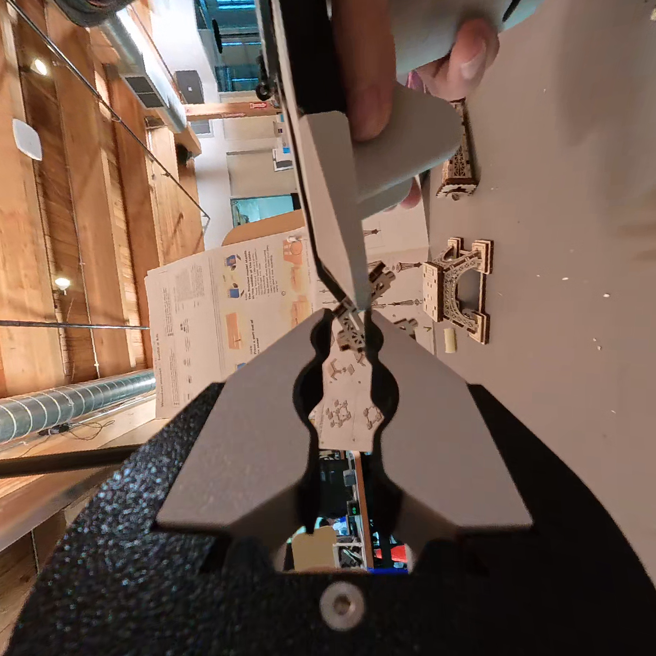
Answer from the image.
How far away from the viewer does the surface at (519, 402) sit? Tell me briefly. From the lens, the surface at (519, 402) is about 10.2 in away.
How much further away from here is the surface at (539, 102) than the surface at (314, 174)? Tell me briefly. The surface at (539, 102) sits deeper in the scene than the surface at (314, 174), by 3.6 in.
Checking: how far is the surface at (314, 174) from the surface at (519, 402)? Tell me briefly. Going straight from the surface at (314, 174) to the surface at (519, 402) covers 8.8 in.
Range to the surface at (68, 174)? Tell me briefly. The z-distance from the camera to the surface at (68, 174) is 174.1 in.
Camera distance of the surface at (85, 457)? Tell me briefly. From the viewpoint of this photo, the surface at (85, 457) is 37.1 in away.
